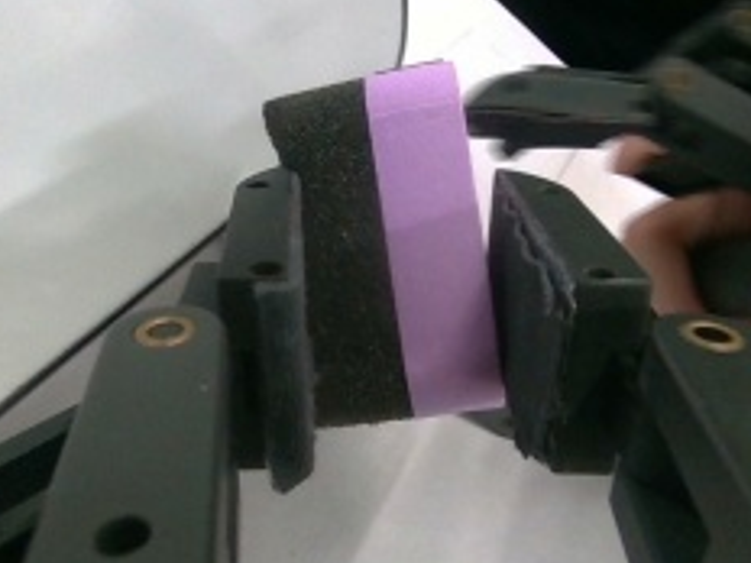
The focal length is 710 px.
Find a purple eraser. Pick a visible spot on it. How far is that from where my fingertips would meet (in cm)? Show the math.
Where the fingertips would meet: at (384, 264), depth ≈ 10.8 cm
Purple eraser: at (432, 221), depth ≈ 11.6 cm
Forward = object depth − fingertip depth = 11.6 − 10.8 = 0.8 cm
Right of the fingertips ≈ 0.8 cm
Down from the fingertips ≈ -0.7 cm
Distance = √(forward² + right² + down²) = √(0.8² + 0.8² + (-0.7)²) = 1.3 cm
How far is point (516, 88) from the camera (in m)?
0.143
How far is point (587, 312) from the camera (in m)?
0.085
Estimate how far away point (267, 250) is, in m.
0.090
